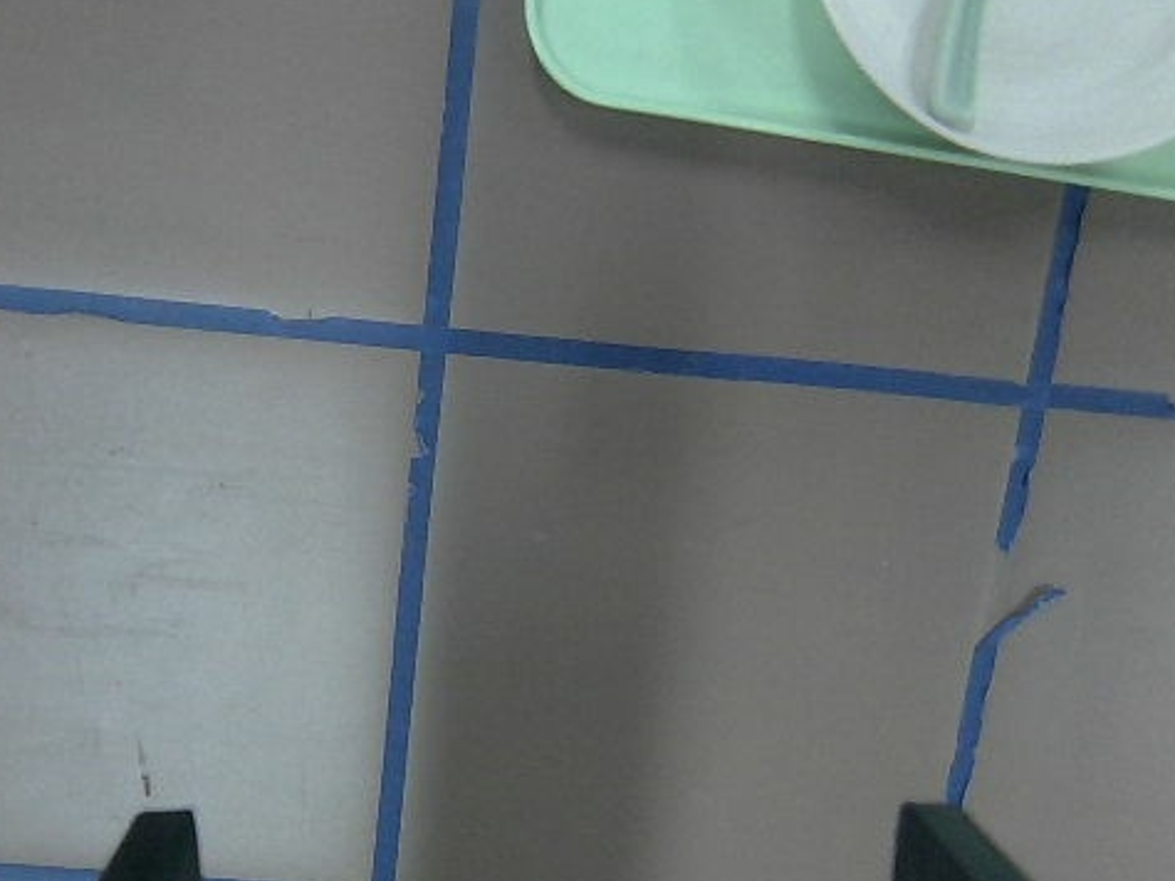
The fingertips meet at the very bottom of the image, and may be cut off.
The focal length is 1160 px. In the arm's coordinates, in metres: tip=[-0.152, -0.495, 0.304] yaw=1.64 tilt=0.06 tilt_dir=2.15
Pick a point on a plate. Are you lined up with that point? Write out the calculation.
Plate: pixel (1030, 65)
Going straight down, the gripper lands at: (470, 518)
Offset right in the picture: about 0.208 m
Offset up in the picture: about 0.165 m
Picture right, in the arm's axes = (cos(yaw), sin(yaw)) = (cos(1.64), sin(1.64)) = (-0.069, 0.998)
Picture up, in the arm's axes = (-sin(yaw), cos(yaw)) = (-0.998, -0.069)
Move = offset right * picture right + offset up * picture up = 0.208 * (-0.069, 0.998) + 0.165 * (-0.998, -0.069) = (-0.179, 0.196) m
New position = tip + move = (-0.152, -0.495) + (-0.179, 0.196) = (-0.331, -0.299) m
Length of the move = sqrt((-0.179)^2 + 0.196^2) = 0.265 m
Lined up (within 0.02 m)? 0.265 >= 0.02, so no
